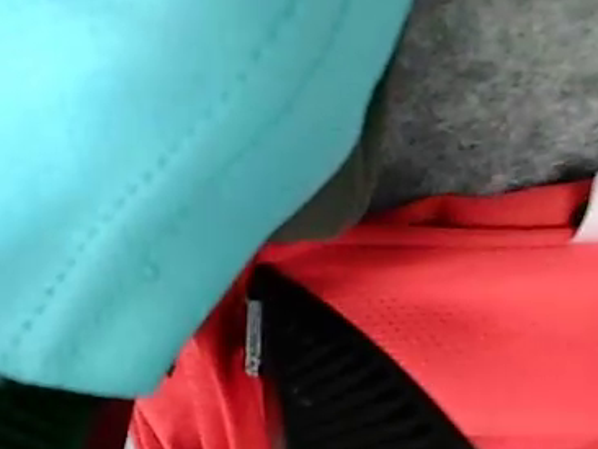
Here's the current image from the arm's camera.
Pixel (x=26, y=395) appears at a camera distance of 9.4 centimetres.
Seen from the camera, pixel (x=474, y=407) lies at a depth of 13.6 centimetres.
The distance of pixel (x=437, y=185) from pixel (x=348, y=306) is about 2.5 centimetres.
The distance between the lens and pixel (x=559, y=322) is 12.9 centimetres.
From where the picture was taken, pixel (x=546, y=188) is about 12.0 centimetres away.
